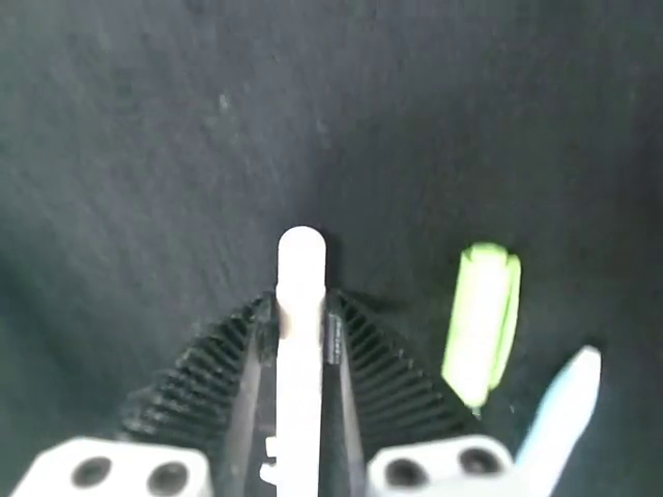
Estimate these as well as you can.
Prompt: Estimate depth: pixel (224, 374).
a. 9.9 inches
b. 6.2 inches
c. 3.8 inches
d. 15.9 inches
Response: c. 3.8 inches

Prompt: Distance, pixel (211, 285) to pixel (547, 125)?
a. 2.3 inches
b. 3.5 inches
Response: b. 3.5 inches

Prompt: What is the depth value of pixel (592, 148)?
a. 2.7 inches
b. 6.2 inches
c. 4.1 inches
d. 1.8 inches
Response: c. 4.1 inches

Prompt: Of pixel (547, 125) and pixel (277, 317), is the latter farther from the camera?
a. No
b. Yes
Response: b. Yes

Prompt: Straight-line distance, pixel (224, 374) to pixel (592, 148)?
a. 3.7 inches
b. 5.4 inches
c. 2.5 inches
Response: a. 3.7 inches

Prompt: Quick one: depth of pixel (198, 168)?
a. 4.4 inches
b. 8.6 inches
Response: a. 4.4 inches

Prompt: What is the distance between pixel (252, 155) and pixel (198, 168), measured point to point?
Response: 0.5 inches

Prompt: How far away from the viewer does pixel (211, 285) sit?
a. 4.9 inches
b. 2.5 inches
c. 1.3 inches
d. 9.7 inches
Response: a. 4.9 inches

